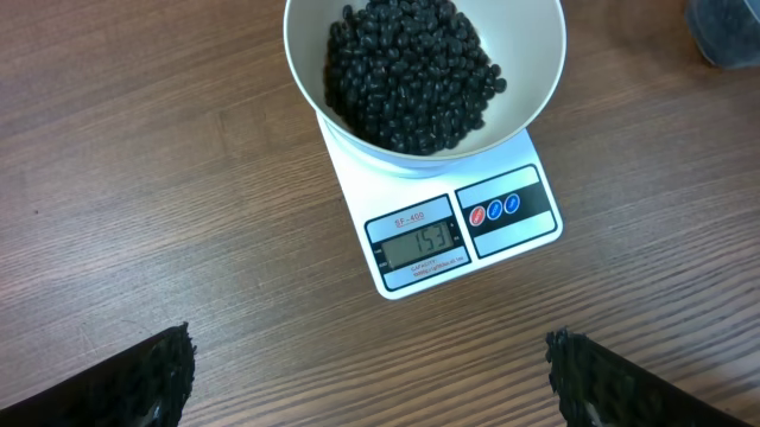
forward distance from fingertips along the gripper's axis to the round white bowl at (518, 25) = 9 in
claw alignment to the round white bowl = right: 4 in / up: 3 in
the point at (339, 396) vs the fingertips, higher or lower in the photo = lower
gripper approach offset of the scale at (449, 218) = 7 in
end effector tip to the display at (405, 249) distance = 8 in
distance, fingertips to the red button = 8 in
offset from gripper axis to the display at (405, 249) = right: 1 in / down: 3 in
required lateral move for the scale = right
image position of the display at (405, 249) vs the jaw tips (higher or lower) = higher
